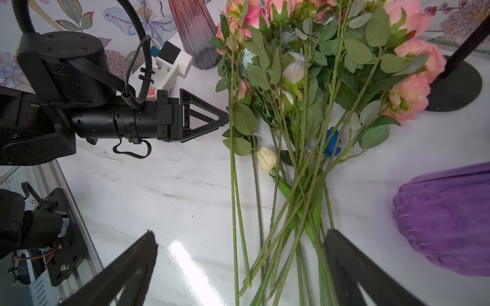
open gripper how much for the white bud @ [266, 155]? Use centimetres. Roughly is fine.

About 4 centimetres across.

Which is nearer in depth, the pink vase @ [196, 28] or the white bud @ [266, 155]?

The white bud is nearer.

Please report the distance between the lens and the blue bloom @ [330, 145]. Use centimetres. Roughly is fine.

Roughly 28 centimetres.

